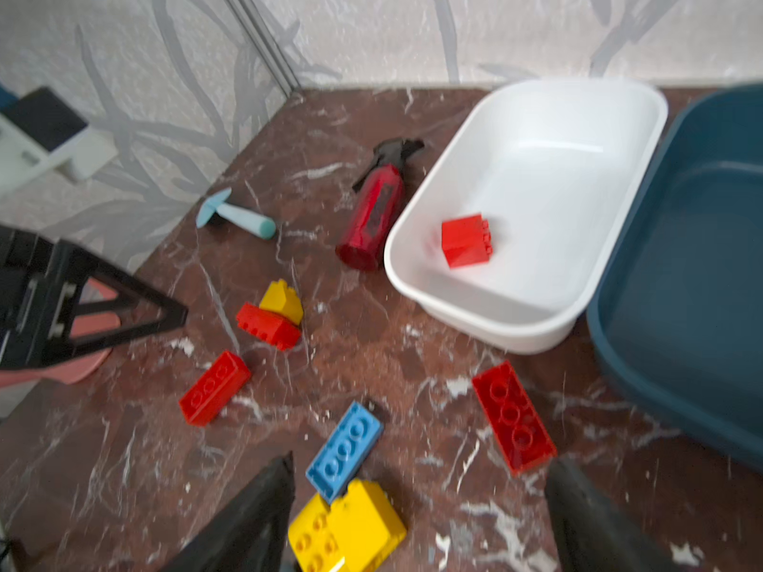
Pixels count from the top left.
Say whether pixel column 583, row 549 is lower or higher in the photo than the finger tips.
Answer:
Lower.
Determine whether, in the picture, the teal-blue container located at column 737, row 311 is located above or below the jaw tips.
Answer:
Above.
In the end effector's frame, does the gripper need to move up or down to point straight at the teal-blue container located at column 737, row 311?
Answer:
Down.
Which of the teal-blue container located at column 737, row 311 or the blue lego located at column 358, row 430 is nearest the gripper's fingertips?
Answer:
The blue lego.
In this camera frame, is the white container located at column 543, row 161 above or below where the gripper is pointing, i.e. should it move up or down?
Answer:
Up.
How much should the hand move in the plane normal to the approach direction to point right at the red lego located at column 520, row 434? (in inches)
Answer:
Right by 2.9 in and down by 3.7 in.
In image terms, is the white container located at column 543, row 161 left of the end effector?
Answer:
No.
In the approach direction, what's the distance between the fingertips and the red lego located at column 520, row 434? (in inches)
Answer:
About 3.6 in.
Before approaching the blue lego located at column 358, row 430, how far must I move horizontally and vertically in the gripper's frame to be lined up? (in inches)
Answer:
Left by 1.7 in and down by 5.1 in.
